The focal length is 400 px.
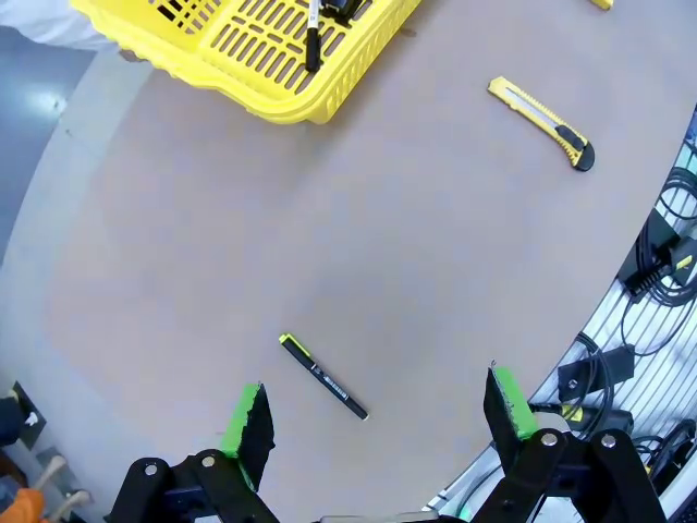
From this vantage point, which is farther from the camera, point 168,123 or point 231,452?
point 168,123

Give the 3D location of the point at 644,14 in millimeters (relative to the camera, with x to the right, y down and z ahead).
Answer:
(404, -340, 341)

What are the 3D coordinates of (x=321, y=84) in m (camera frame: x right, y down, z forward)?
(-0.014, -0.103, 0.209)

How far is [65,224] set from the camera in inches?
54.63

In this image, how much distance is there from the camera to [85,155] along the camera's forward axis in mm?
1355

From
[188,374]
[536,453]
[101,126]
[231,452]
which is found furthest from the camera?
[101,126]

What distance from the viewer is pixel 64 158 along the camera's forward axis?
4.472ft

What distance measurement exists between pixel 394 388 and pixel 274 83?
0.36 metres

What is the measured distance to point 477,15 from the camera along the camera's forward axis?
0.37 metres

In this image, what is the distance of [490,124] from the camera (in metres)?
0.38

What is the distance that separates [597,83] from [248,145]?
0.41m

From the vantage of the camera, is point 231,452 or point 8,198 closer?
point 231,452

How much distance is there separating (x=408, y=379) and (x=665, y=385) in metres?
0.55

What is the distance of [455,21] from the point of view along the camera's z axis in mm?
369

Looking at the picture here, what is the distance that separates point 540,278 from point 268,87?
358 millimetres

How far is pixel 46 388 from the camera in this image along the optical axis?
147.7cm

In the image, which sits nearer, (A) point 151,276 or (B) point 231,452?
(B) point 231,452

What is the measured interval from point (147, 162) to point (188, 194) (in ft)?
0.23

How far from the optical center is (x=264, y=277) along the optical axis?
0.42 m

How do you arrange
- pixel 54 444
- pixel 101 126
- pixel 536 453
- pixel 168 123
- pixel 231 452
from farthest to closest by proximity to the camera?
pixel 54 444 > pixel 101 126 > pixel 168 123 > pixel 231 452 > pixel 536 453

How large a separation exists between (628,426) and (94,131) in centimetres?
193.3

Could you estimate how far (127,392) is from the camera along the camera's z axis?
0.45 m

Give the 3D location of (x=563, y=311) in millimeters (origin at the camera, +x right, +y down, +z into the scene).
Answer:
(245, 52, 397)
